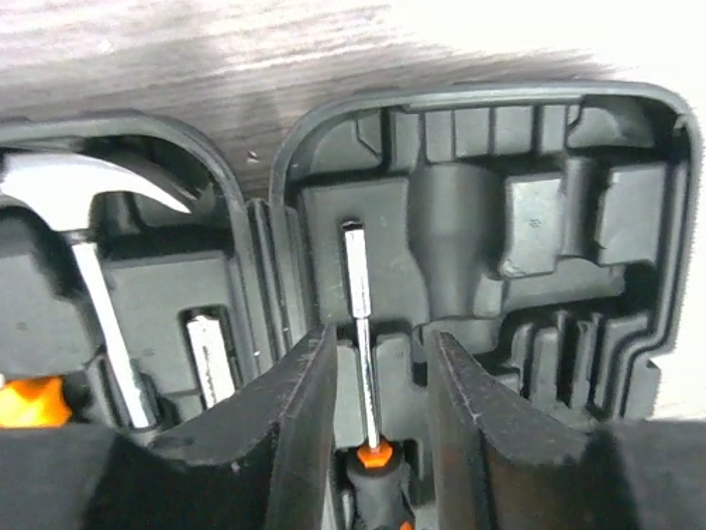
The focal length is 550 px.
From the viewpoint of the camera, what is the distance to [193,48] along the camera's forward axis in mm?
177

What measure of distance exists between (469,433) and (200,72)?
0.488 feet

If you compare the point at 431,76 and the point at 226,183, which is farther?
the point at 431,76

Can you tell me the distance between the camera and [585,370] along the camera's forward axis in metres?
0.216

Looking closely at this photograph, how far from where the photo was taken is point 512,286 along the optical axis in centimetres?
20.9

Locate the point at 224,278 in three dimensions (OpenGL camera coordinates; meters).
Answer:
(-0.041, -0.004, -0.183)

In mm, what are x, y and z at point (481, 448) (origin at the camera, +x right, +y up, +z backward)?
(16, -23, -69)

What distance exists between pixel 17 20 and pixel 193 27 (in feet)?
0.164

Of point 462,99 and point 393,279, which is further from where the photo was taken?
point 393,279

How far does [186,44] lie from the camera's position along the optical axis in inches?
6.96

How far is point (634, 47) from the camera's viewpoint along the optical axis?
190 mm

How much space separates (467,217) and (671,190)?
0.072 m

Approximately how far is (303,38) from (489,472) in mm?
160

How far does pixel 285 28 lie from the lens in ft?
0.582

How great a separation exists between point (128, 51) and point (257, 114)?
42 millimetres

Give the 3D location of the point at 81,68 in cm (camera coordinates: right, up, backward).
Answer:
(-8.4, 6.1, -17.7)

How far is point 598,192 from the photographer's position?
0.612 feet

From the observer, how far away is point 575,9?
183mm

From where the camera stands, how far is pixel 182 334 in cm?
19.0

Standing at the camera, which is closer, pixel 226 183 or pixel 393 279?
pixel 226 183

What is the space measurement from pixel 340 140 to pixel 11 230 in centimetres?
10.4
